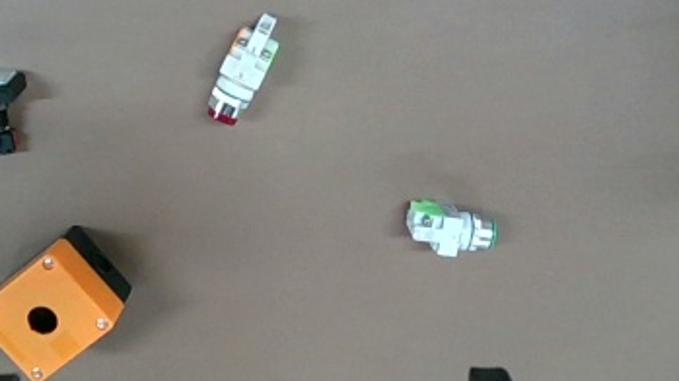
Measured across, the orange box comes to 10 cm.
The distance from the camera to the orange box is 53 cm.
